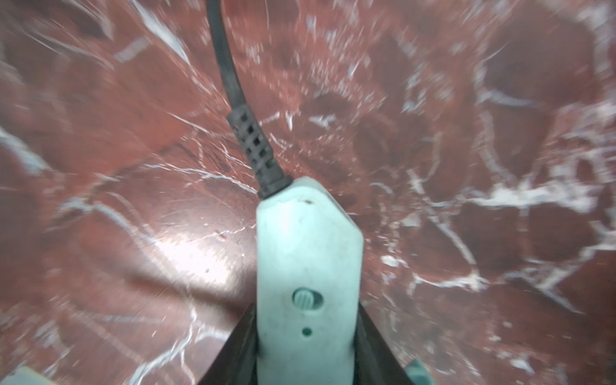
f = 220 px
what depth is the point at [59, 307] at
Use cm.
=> 13.6 cm
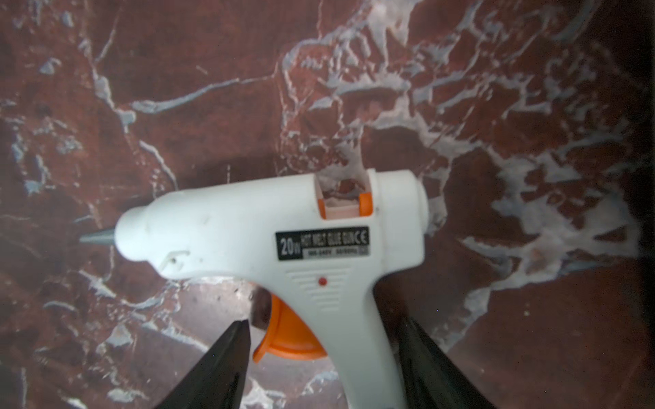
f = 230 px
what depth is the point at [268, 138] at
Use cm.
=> 9.1 cm
